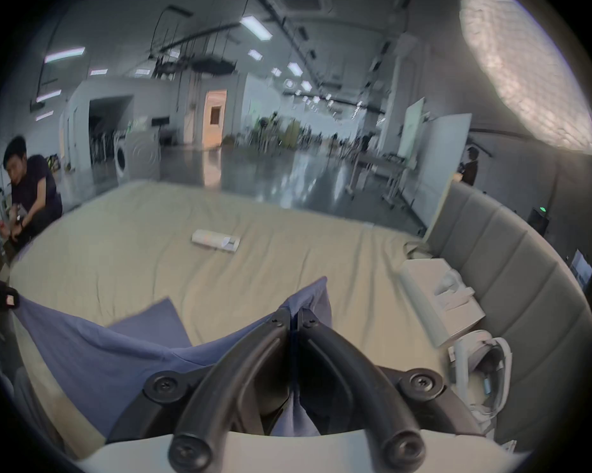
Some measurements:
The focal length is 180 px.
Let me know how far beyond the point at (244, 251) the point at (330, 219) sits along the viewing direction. Around 28 centimeters.
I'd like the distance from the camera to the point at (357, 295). Around 45 centimeters.
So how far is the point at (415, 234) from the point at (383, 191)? Around 195 centimeters.
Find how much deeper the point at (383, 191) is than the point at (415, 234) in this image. Around 164 centimeters.
